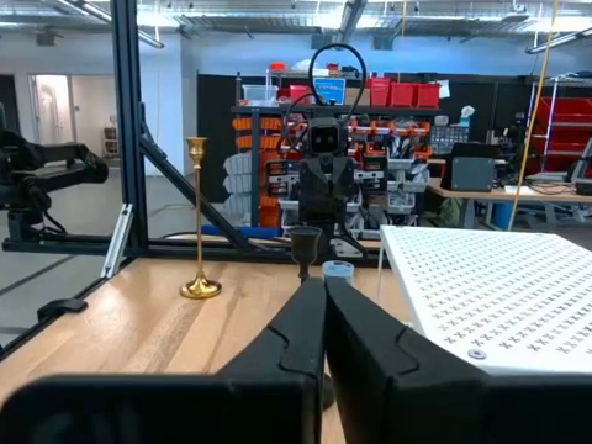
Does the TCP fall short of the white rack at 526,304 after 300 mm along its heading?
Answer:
no
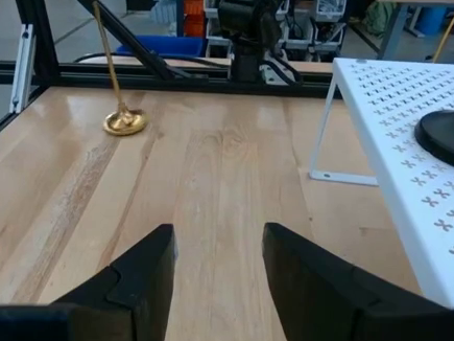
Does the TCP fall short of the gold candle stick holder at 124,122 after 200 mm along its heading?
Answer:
yes
